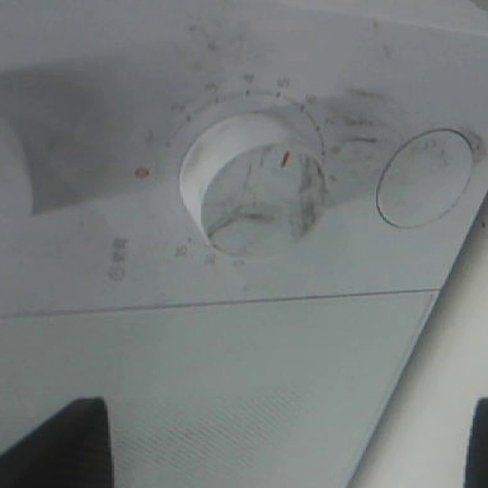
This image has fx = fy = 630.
Depth-wise, along the approach, the round button near (427, 177) lies in front of the fingers by 0.098 m.
Lining the jaws up with the round button near (427, 177) requires a translation of 0.047 m right and 0.031 m up.
